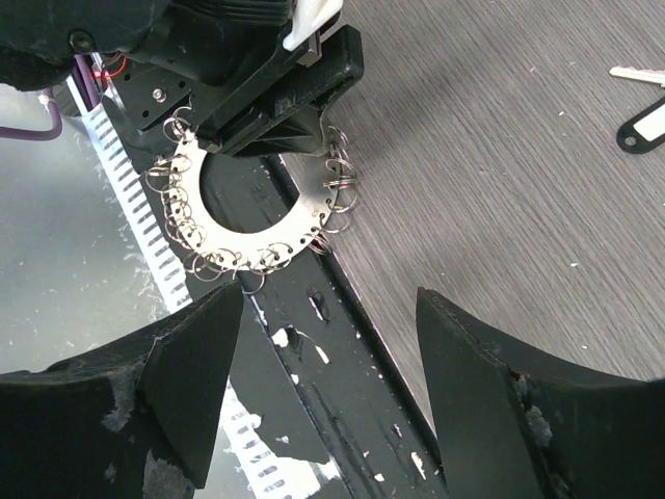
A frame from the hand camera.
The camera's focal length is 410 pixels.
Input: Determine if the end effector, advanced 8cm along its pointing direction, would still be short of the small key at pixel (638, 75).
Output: yes
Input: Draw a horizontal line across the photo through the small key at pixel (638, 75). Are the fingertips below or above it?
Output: The fingertips appear below the small key at pixel (638, 75) in the photo.
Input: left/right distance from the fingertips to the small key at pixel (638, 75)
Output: Estimate: 18.4cm right.
